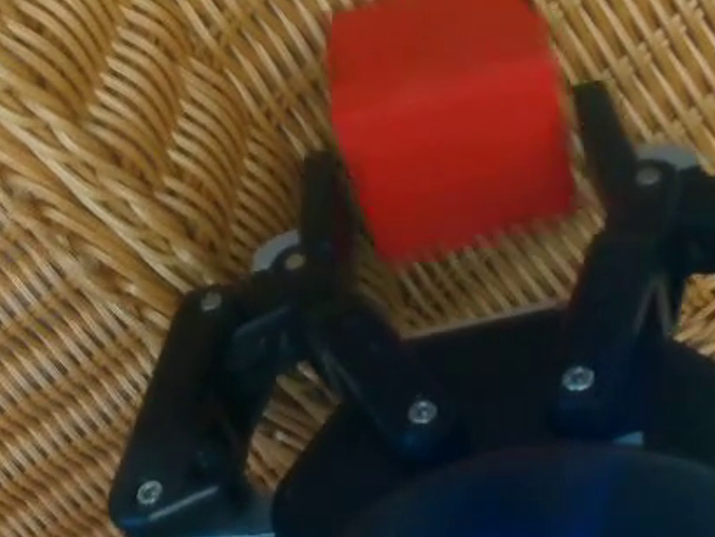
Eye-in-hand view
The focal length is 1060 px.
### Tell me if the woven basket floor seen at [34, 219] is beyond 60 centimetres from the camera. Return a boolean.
False

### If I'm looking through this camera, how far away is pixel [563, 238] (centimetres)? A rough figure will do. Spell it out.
Thirty-three centimetres.

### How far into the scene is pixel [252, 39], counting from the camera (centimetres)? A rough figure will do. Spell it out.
Twenty-nine centimetres.

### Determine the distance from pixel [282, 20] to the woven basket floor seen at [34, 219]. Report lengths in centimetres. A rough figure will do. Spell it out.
Nine centimetres.

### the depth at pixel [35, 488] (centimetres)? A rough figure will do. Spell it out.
Thirty-eight centimetres.

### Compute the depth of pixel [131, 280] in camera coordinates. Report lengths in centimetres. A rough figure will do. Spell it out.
Twenty-seven centimetres.

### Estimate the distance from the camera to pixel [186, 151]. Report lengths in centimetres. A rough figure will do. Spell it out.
Twenty-seven centimetres.

